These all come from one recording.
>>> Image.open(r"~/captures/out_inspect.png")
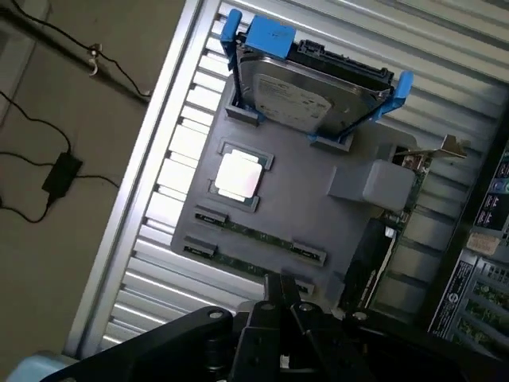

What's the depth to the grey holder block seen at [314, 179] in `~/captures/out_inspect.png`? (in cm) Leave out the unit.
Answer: 33.8
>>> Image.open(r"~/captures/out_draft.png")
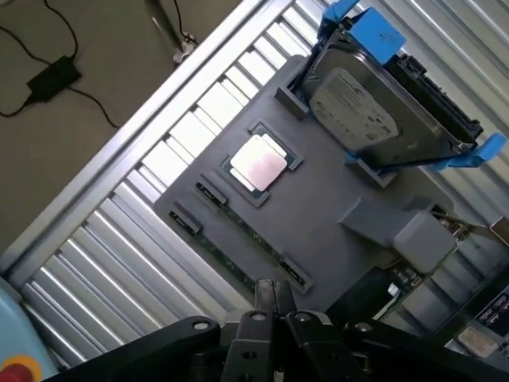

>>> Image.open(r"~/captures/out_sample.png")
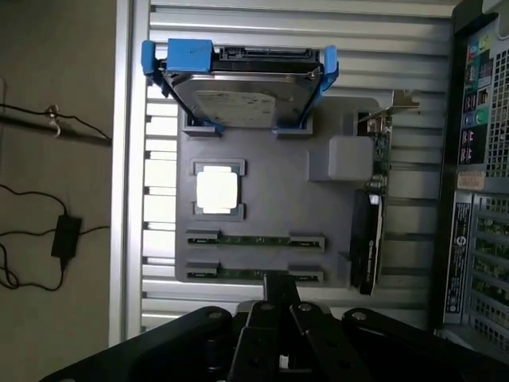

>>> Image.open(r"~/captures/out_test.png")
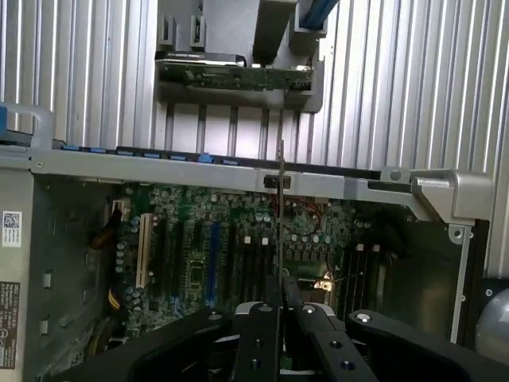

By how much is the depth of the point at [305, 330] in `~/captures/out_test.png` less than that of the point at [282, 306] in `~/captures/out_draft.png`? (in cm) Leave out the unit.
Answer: 3.3
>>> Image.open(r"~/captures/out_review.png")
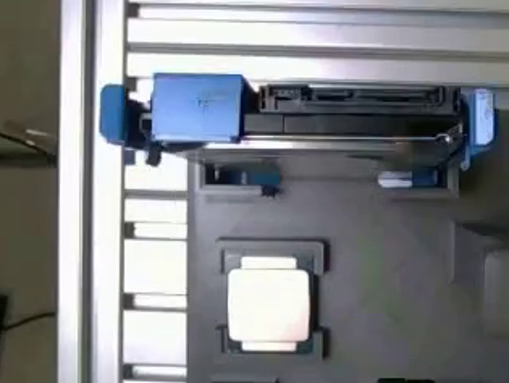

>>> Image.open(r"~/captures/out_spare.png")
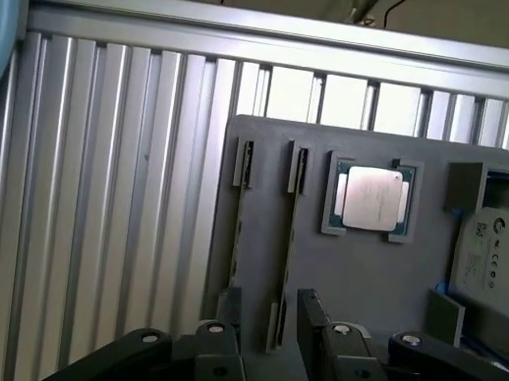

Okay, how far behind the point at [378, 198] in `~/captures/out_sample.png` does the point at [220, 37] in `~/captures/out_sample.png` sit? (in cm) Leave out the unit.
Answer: 7.6
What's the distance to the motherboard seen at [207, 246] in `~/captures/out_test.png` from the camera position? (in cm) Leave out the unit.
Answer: 37.9
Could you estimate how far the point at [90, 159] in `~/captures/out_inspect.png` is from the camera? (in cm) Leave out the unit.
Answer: 121.6
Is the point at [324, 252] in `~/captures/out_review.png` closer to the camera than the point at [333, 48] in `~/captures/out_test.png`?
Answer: Yep.
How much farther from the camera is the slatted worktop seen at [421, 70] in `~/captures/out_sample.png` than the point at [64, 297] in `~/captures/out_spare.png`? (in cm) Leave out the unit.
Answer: 6.0
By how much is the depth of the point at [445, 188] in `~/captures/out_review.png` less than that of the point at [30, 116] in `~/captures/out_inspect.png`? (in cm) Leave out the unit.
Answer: 92.9
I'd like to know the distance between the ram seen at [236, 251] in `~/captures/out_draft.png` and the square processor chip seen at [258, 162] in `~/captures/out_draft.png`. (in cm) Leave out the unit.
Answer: 8.9
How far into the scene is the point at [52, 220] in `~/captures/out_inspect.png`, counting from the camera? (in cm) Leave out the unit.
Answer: 123.2
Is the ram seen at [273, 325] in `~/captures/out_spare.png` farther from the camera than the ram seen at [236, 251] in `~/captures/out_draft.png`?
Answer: Nope.
